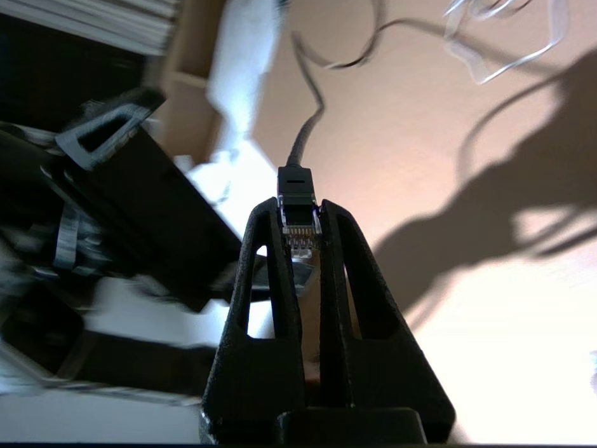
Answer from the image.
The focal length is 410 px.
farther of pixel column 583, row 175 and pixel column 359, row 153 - Pixel column 359, row 153
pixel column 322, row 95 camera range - 777 mm
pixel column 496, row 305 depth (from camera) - 404 mm
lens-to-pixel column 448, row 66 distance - 508 mm
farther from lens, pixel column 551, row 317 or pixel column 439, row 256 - Pixel column 439, row 256
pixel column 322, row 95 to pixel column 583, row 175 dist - 503 mm
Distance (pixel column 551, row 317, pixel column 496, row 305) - 51 mm
